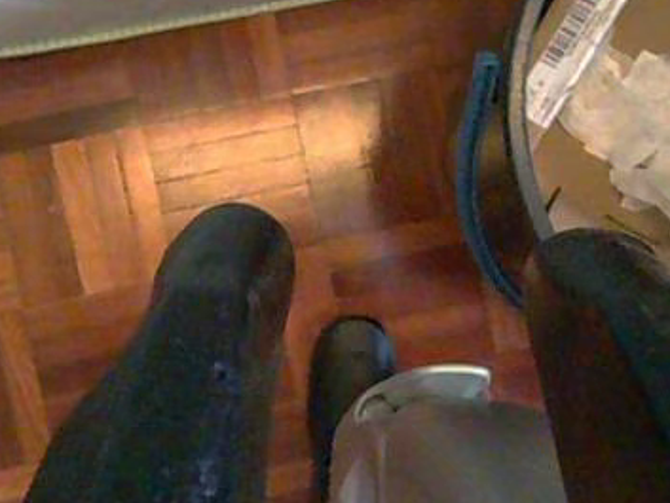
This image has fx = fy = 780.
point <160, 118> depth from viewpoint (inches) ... 23.7
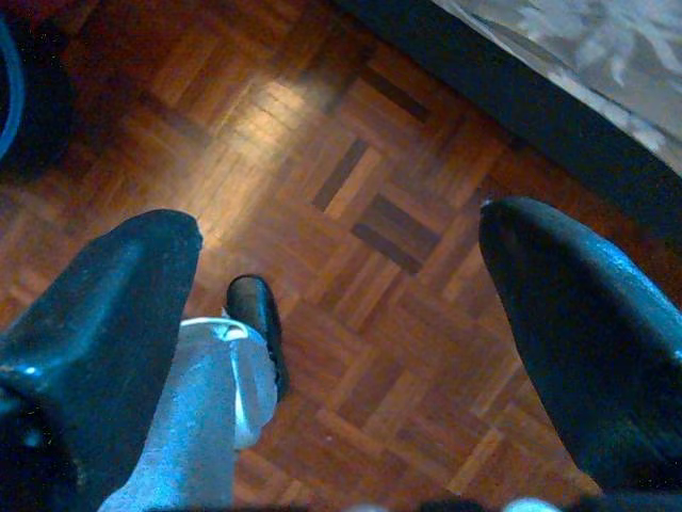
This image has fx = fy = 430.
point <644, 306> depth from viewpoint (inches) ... 2.4
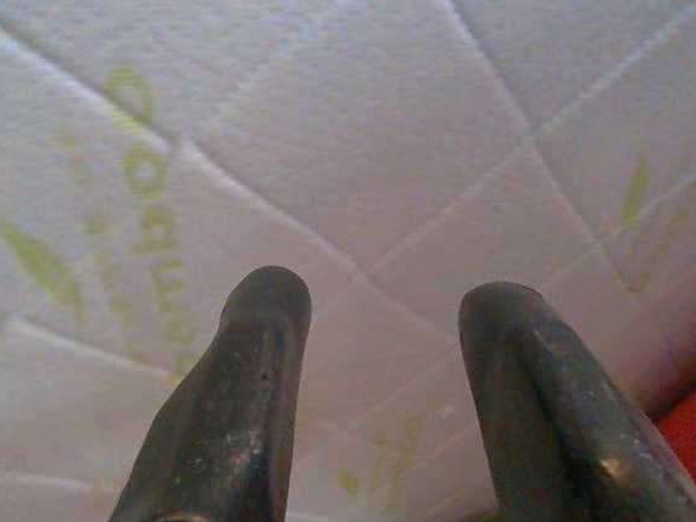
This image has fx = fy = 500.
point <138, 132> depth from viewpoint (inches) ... 6.7
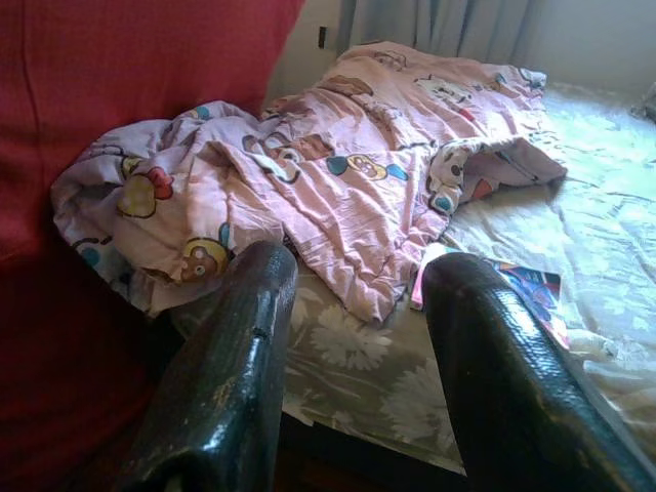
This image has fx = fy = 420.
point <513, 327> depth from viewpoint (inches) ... 2.6
